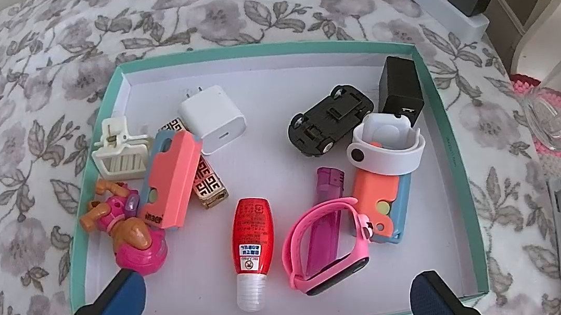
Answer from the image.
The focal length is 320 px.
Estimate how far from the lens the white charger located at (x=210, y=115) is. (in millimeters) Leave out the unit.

243

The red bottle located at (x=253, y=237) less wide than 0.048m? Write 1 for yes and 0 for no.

1

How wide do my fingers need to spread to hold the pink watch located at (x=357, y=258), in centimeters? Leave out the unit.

6.3

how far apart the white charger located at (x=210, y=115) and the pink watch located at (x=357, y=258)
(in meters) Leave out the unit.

0.151

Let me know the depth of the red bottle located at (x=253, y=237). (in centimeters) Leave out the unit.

20.8

